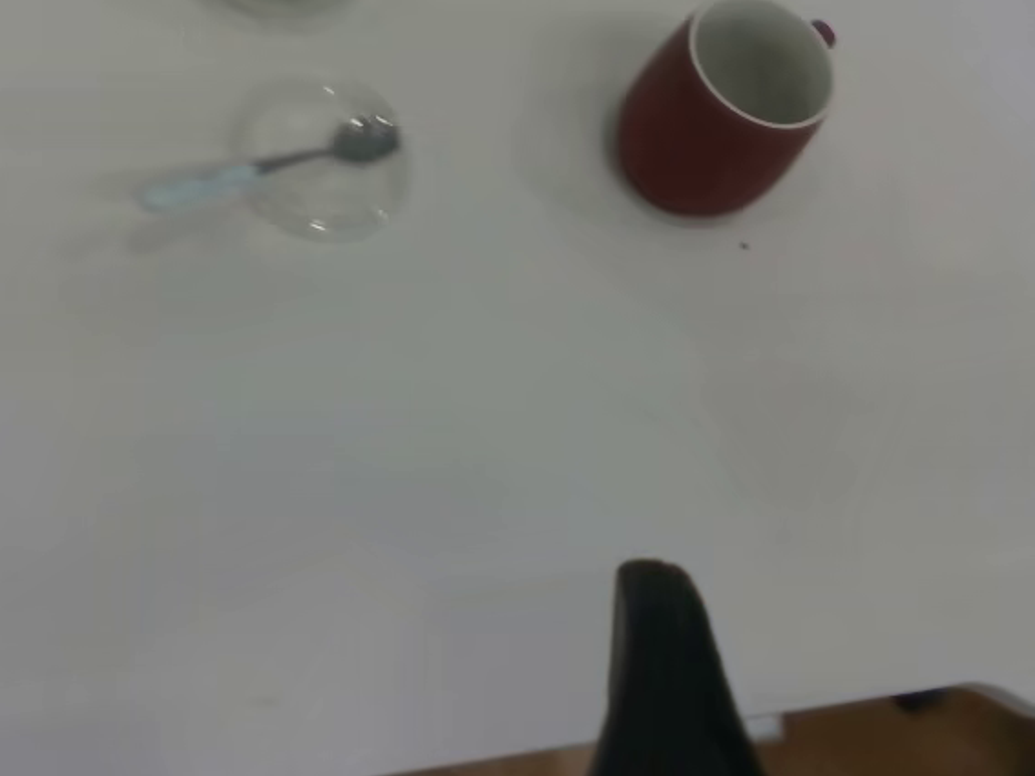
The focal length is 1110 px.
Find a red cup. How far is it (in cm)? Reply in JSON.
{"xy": [700, 159], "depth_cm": 54.3}
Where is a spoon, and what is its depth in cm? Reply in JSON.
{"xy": [364, 141], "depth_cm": 55.7}
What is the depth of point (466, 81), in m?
0.591
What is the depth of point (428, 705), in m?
0.469
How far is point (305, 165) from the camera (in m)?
0.546
